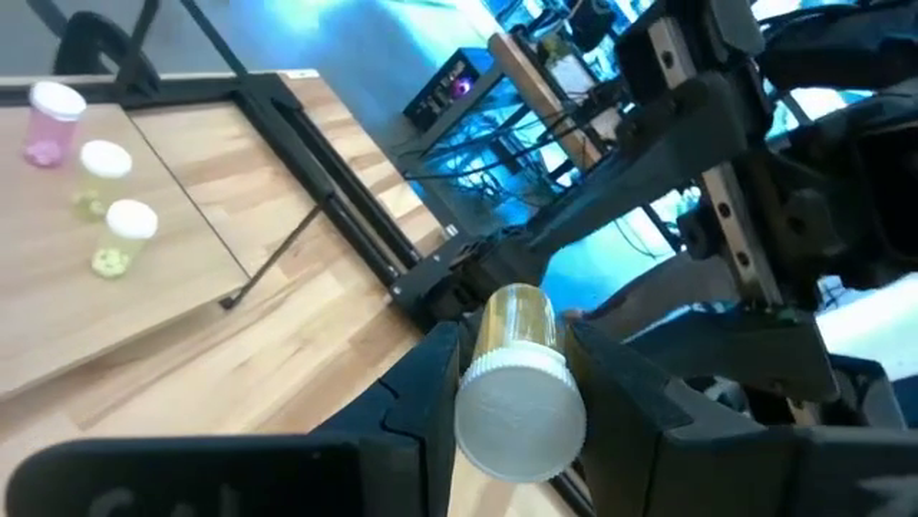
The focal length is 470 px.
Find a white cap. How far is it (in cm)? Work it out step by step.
Pixel: (518, 376)
Edge pixels: (520, 343), (520, 481)
Span in pixels = 481 − 343 = 138 px
Real span ≈ 2.4 cm
Depth = focal length × real span ÷ span in pixels = 470 × 2.4 ÷ 138 = 8.2 cm
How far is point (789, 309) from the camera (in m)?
0.171
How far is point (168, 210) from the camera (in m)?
0.383
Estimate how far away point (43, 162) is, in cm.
33.1
